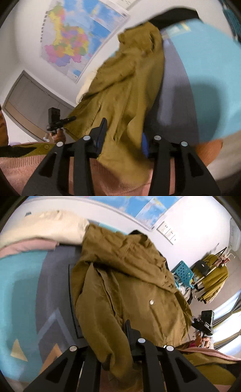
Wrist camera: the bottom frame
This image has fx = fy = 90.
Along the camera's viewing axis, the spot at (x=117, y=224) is 393 mm out.
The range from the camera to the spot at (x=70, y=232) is 175 mm.
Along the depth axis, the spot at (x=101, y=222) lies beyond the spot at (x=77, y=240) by 156 mm.
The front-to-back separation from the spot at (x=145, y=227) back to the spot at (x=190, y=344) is 380 mm.
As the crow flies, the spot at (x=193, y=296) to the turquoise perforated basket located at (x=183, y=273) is 577 mm.
